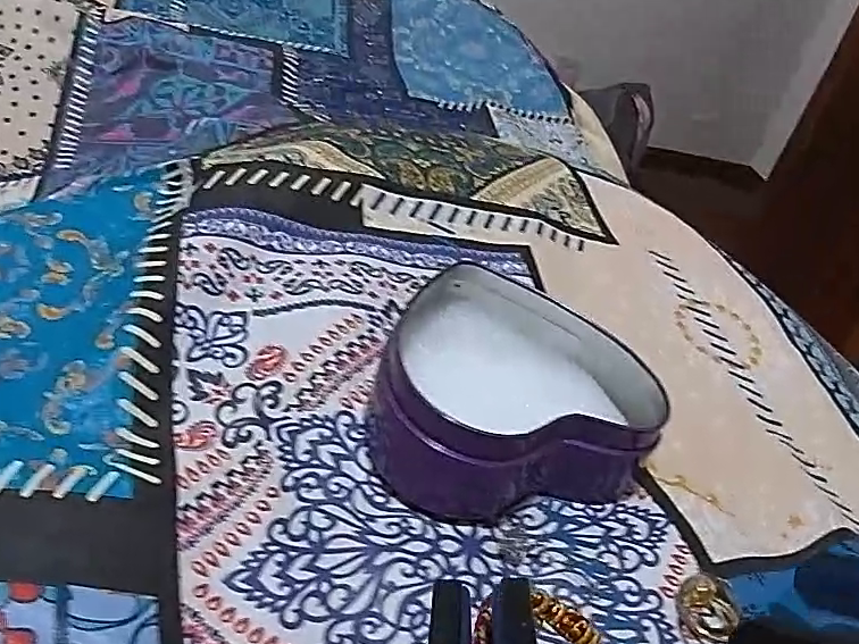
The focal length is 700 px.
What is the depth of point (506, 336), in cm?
26.3
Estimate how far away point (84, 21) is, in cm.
46.9
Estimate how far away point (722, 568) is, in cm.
22.7
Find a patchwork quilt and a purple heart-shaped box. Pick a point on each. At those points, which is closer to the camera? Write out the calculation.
Patchwork quilt: pixel (13, 510), depth ≈ 16.3 cm
Purple heart-shaped box: pixel (505, 398), depth ≈ 22.8 cm
Comparison: 16.3 < 22.8
Answer: patchwork quilt
